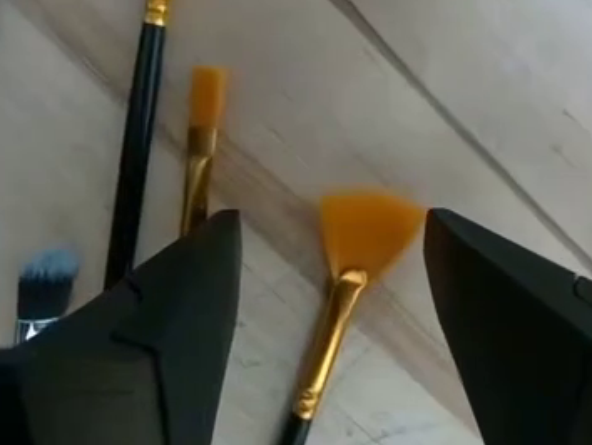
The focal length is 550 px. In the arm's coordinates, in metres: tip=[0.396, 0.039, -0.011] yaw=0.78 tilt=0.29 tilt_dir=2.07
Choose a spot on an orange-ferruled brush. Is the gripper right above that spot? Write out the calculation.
Orange-ferruled brush: at (208, 76)
Where the gripper would land: (344, 235)
Gap right in the picture ≈ -0.026 m
Gap up in the picture ≈ 0.032 m
Picture right, in the arm's axes = (cos(yaw), sin(yaw)) = (cos(0.78), sin(0.78)) = (0.711, 0.703)
Picture up, in the arm's axes = (-sin(yaw), cos(yaw)) = (-0.703, 0.711)
Move = gap right · picture right + gap up · picture up = -0.026 · (0.711, 0.703) + 0.032 · (-0.703, 0.711) = (-0.041, 0.004) m
Goal = tip + move = (0.396, 0.039) + (-0.041, 0.004) = (0.355, 0.043) m
Distance to move = √((-0.041)² + 0.004²) = 0.041 m
Lined up (within 0.02 m)? 0.041 ≥ 0.02, so no
